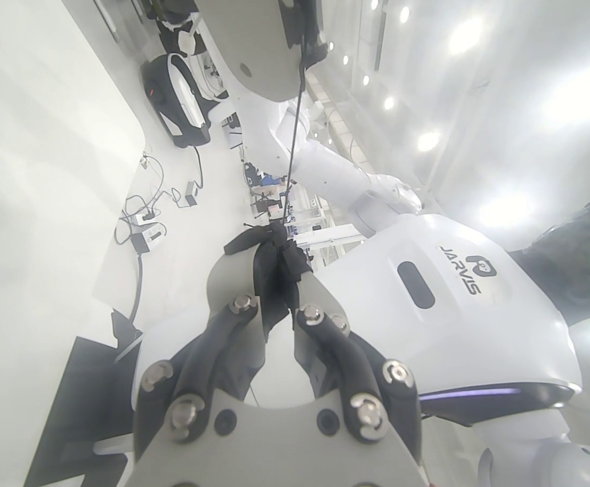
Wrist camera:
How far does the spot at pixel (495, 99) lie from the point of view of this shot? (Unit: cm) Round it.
Approximately 361 centimeters.

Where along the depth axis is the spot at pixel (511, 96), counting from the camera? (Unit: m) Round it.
Estimated at 3.43 meters.

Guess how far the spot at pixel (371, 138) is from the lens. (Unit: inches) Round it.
About 239 inches from the camera.

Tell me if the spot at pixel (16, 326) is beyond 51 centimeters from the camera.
No

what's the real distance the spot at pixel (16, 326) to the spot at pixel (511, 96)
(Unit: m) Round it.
Estimated: 4.95 meters.

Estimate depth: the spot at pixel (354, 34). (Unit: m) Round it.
It's roughly 5.70 meters from the lens.

